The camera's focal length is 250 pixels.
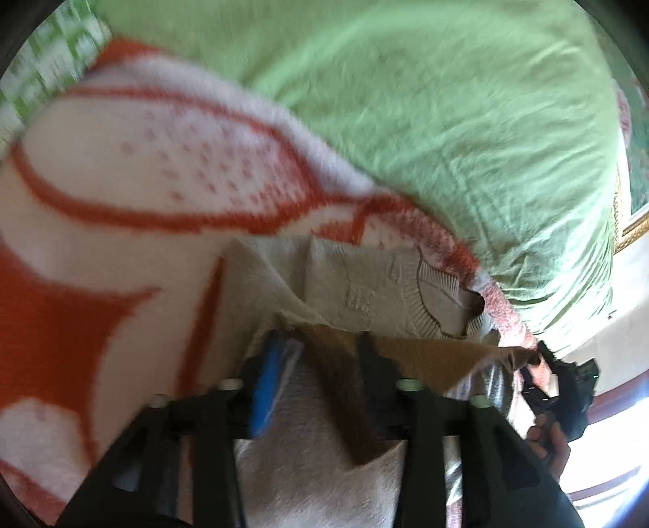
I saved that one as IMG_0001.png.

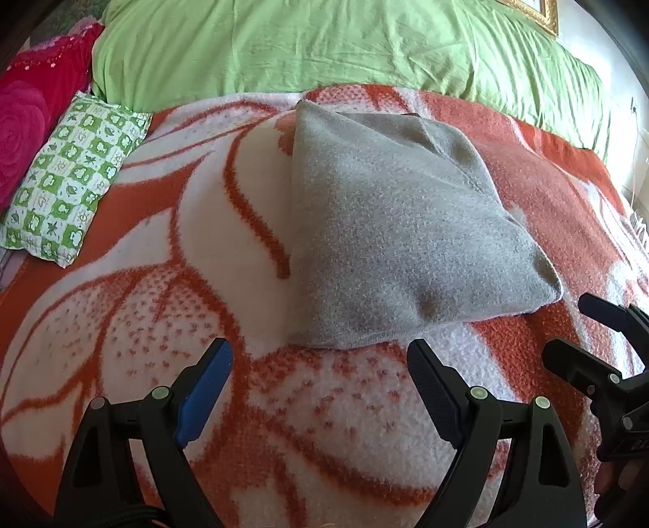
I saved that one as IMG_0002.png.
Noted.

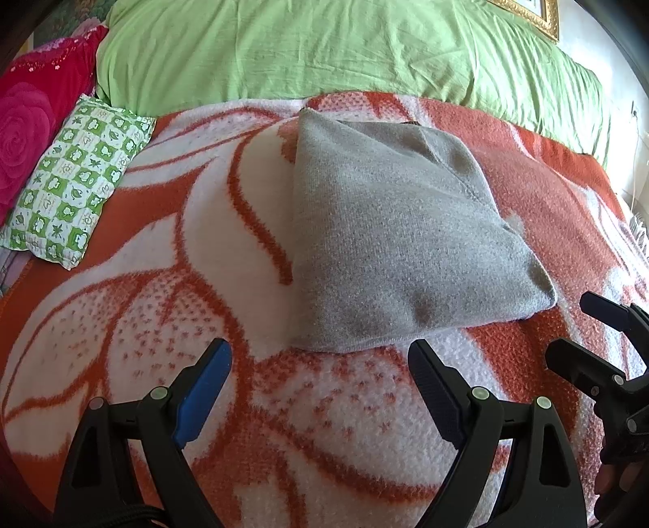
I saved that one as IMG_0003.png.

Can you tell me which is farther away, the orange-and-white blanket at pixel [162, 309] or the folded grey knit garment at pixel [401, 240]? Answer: The orange-and-white blanket
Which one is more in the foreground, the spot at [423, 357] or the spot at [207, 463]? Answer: The spot at [423, 357]
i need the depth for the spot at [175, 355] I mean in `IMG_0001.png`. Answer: Approximately 11.2 cm
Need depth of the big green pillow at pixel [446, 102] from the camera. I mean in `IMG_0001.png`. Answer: Approximately 12.0 cm
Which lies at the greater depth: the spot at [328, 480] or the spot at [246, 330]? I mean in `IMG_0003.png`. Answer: The spot at [246, 330]
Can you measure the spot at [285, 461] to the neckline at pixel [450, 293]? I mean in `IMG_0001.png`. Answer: Approximately 19.5 cm
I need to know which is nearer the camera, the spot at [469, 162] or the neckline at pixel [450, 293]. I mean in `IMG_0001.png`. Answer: The spot at [469, 162]
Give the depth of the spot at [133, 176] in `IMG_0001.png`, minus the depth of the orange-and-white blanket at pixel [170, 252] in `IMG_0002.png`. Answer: -11.5 cm
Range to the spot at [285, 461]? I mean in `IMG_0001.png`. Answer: Approximately 8.9 cm
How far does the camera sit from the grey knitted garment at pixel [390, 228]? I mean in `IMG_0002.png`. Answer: Approximately 15.9 cm
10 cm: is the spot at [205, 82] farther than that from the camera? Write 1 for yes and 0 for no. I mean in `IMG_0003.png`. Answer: 1
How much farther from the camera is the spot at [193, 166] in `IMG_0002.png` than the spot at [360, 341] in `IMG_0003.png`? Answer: 14.1 cm
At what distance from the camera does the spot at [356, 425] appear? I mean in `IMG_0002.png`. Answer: Approximately 13.5 cm
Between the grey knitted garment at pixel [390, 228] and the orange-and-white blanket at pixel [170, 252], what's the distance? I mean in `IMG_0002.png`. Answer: Approximately 21.8 cm
